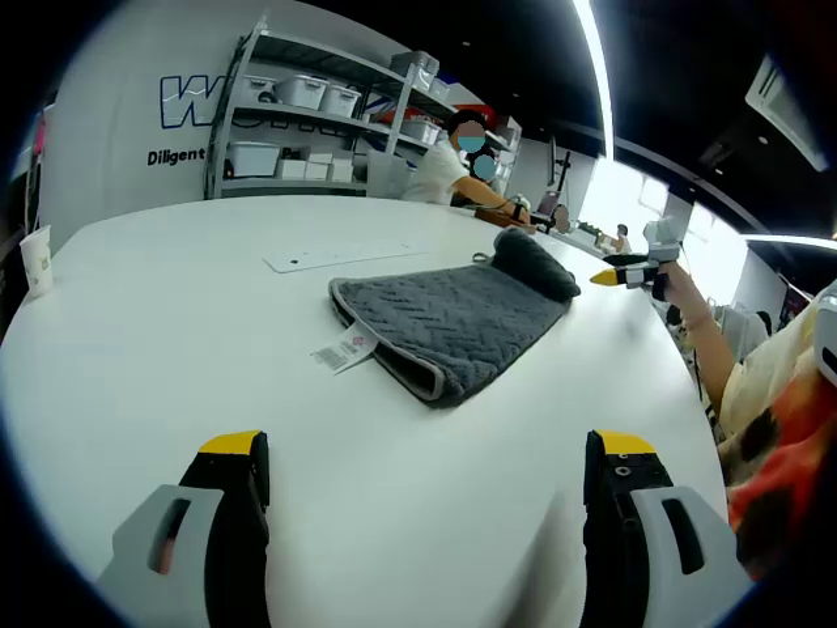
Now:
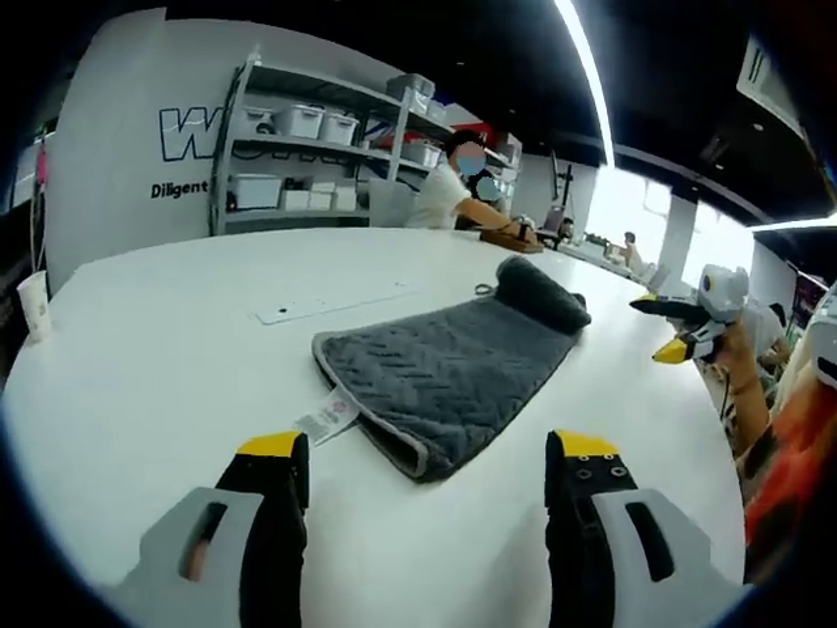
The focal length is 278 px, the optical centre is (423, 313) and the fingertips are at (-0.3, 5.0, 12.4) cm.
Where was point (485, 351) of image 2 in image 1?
[486, 306]
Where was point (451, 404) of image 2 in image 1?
[459, 344]
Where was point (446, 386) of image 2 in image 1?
[453, 329]
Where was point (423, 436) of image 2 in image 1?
[438, 362]
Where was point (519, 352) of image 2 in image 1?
[516, 310]
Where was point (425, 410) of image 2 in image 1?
[437, 345]
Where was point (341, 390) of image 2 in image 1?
[361, 325]
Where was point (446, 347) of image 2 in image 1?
[451, 299]
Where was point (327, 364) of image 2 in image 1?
[345, 303]
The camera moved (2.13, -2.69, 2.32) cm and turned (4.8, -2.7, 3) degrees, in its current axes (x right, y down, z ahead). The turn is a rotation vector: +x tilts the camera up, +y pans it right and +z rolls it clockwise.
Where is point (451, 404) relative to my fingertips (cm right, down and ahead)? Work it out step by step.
In image 1: (459, 344)
Lens distortion: too large to triangulate
Estimated depth ~ 20.0 cm
Right of the camera ~ 2.1 cm
Down from the camera ~ 6.9 cm
Offset = (right, down, depth) - fingertips = (2.1, 6.9, 20.0) - (-0.3, 5.0, 12.4) = (2.4, 1.9, 7.6) cm
Between the fingers? no
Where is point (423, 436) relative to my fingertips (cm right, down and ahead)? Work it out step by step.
In image 1: (438, 362)
Lens distortion: too large to triangulate
Estimated depth ~ 16.3 cm
Right of the camera ~ 0.0 cm
Down from the camera ~ 7.7 cm
Offset = (right, down, depth) - fingertips = (0.0, 7.7, 16.3) - (-0.3, 5.0, 12.4) = (0.3, 2.7, 3.9) cm
Between the fingers? no
